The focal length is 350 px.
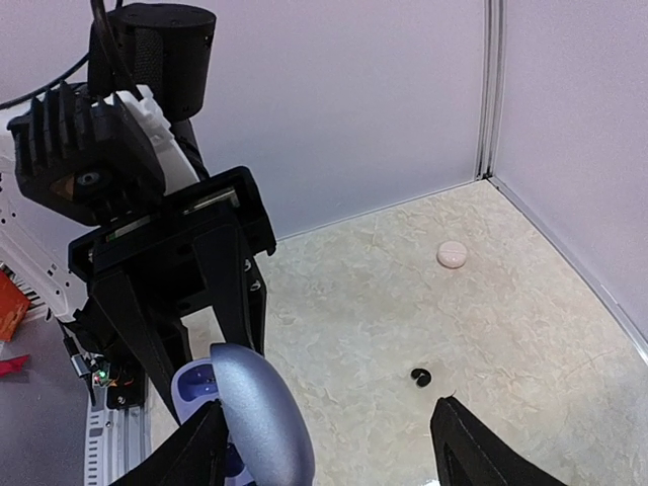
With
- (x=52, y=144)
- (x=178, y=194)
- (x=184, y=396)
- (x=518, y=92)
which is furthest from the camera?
(x=518, y=92)

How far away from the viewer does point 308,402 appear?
0.409m

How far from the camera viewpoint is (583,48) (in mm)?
346

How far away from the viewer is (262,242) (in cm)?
17.9

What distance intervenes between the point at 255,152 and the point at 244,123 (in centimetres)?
5.7

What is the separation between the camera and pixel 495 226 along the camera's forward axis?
573mm

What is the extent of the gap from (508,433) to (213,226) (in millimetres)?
403

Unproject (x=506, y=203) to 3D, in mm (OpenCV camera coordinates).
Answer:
(355, -76, 611)

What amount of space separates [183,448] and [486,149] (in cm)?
75.8

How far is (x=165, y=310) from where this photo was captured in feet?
0.517

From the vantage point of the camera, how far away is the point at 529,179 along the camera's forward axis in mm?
591

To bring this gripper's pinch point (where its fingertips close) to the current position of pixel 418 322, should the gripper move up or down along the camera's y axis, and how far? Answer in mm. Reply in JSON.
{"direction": "down", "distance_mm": 61}

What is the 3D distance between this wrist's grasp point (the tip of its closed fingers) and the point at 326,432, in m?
0.336

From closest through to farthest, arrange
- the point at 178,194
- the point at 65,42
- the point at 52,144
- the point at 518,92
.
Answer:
the point at 52,144 < the point at 178,194 < the point at 65,42 < the point at 518,92

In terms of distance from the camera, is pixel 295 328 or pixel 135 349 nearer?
pixel 135 349

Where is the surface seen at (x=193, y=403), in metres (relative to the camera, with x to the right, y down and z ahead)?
(-0.048, 0.058, 0.109)

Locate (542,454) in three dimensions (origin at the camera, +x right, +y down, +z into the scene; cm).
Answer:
(25.7, 25.1, 29.9)

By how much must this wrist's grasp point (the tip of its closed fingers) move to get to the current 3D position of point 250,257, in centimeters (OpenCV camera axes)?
(-3.6, -4.5, 6.4)

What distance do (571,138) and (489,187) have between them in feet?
0.737

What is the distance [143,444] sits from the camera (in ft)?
1.244

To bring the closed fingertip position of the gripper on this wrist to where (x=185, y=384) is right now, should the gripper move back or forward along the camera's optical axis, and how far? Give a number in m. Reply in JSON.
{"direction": "forward", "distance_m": 0.022}

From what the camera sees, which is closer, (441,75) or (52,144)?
(52,144)

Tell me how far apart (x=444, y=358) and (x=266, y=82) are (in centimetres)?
47.9

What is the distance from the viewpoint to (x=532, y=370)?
0.378 m

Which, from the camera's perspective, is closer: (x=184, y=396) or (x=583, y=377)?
(x=184, y=396)

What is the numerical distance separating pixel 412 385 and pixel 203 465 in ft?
1.247

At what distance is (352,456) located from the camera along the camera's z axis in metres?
0.350
